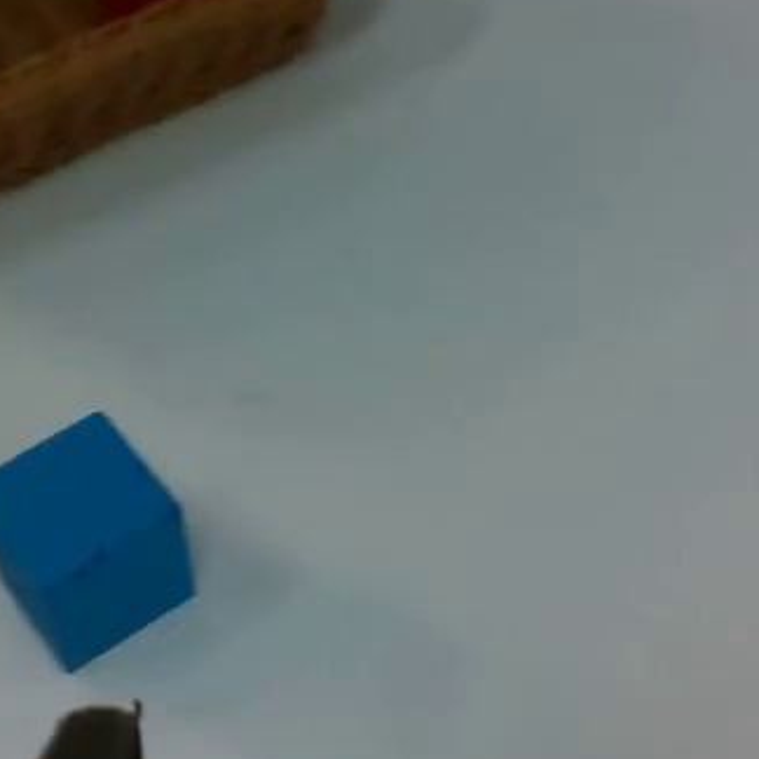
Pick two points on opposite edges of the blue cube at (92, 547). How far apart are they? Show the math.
Actual size ~ 6.6 cm
Opposite edges: (30, 447), (142, 626)
Size in the image = sqrt((142 - 30)**2 + (626 - 447)**2) = 211 px
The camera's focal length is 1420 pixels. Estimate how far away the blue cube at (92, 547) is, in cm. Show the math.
Depth = focal length * actual size / size in the image = 1420 * 6.6 / 211 = 44.4 cm
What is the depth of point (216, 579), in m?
0.464
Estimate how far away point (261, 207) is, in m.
0.579
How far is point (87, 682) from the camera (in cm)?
44.3
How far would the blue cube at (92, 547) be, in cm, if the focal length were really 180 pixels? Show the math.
Depth = focal length * actual size / size in the image = 180 * 6.6 / 211 = 5.6 cm
